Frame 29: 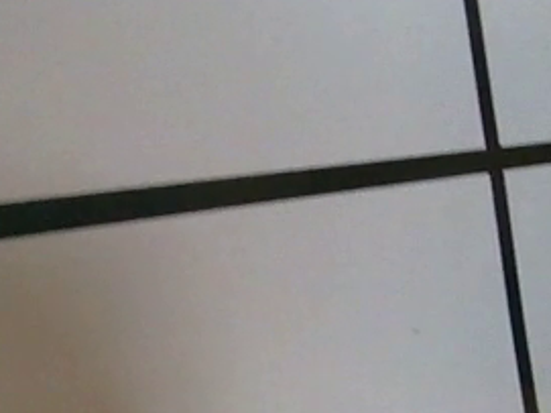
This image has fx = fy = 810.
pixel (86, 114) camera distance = 9.2 centimeters
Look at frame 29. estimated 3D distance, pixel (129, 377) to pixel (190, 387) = 0.9 centimeters
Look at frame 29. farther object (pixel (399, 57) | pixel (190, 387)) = pixel (399, 57)
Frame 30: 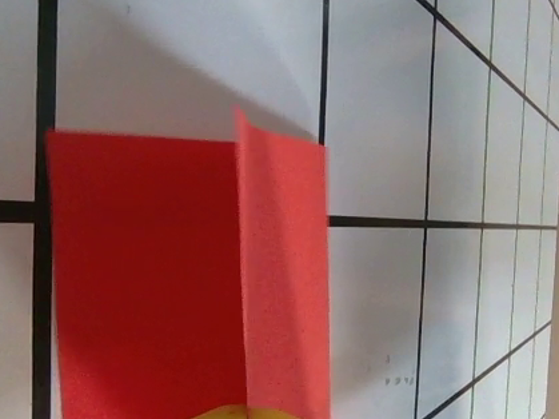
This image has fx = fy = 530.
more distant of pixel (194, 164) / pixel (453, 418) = pixel (453, 418)
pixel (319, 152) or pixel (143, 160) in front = pixel (143, 160)
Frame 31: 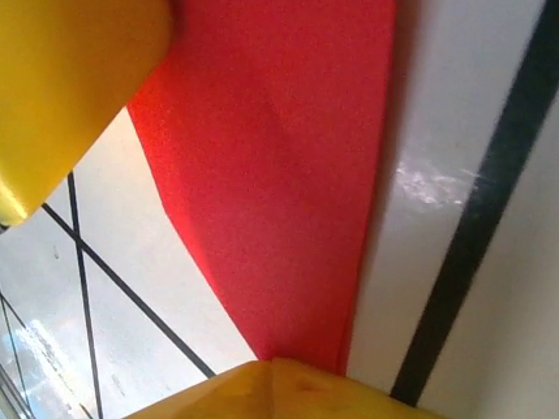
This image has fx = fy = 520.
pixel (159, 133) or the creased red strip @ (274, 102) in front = the creased red strip @ (274, 102)
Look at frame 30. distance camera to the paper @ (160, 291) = 11.6 centimeters
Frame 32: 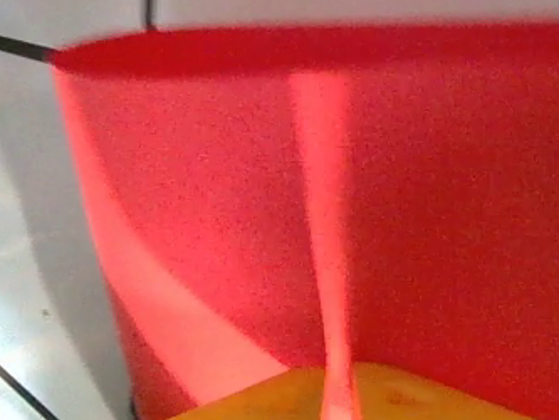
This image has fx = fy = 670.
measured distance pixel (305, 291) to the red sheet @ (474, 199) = 3.2 centimeters
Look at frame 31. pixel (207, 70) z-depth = 7.5 centimeters
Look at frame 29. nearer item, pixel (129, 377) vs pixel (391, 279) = pixel (129, 377)
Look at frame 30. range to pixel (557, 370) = 61.8 centimeters
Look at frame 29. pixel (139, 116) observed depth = 9.7 centimeters
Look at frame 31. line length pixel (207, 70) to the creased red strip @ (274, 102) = 1.3 centimeters
